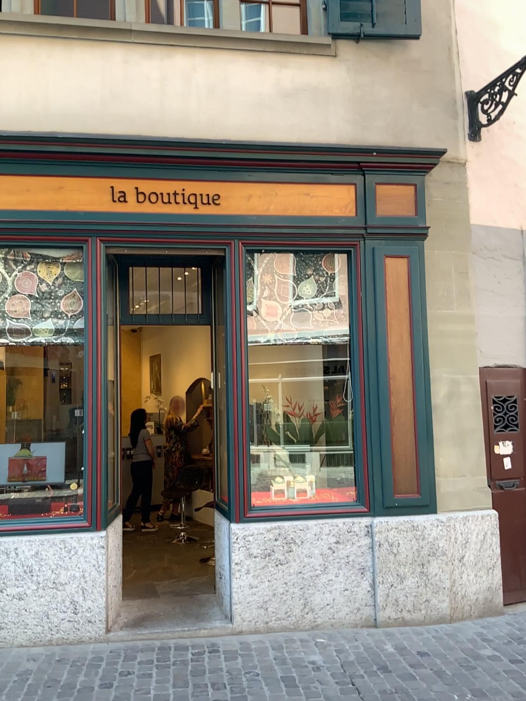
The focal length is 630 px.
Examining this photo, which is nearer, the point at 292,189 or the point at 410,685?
the point at 410,685

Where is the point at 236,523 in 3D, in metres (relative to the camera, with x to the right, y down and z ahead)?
(-0.20, 1.27, 4.63)

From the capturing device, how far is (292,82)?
501cm

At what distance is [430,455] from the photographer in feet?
15.9

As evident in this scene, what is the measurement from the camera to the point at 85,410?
448 cm

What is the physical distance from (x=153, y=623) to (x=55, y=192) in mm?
3182

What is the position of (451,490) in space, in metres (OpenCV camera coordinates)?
(1.46, 1.08, 4.87)

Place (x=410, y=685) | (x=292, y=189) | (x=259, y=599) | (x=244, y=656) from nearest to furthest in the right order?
(x=410, y=685)
(x=244, y=656)
(x=259, y=599)
(x=292, y=189)

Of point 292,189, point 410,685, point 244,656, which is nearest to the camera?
point 410,685

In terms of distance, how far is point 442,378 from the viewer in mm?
4963

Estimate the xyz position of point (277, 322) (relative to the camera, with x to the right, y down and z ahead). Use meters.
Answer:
(0.11, -0.22, 4.93)

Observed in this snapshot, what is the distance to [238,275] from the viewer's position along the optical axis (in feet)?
15.7

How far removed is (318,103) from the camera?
16.5 feet

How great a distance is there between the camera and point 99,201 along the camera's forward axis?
461 cm

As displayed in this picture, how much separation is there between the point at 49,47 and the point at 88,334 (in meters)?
2.16

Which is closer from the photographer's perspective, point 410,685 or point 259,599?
point 410,685

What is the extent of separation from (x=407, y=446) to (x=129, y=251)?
255cm

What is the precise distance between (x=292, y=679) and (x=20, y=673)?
164 centimetres

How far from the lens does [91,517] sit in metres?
4.42

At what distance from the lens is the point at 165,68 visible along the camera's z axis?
191 inches

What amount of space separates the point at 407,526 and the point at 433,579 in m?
0.45

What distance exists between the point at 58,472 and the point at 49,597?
2.95 ft
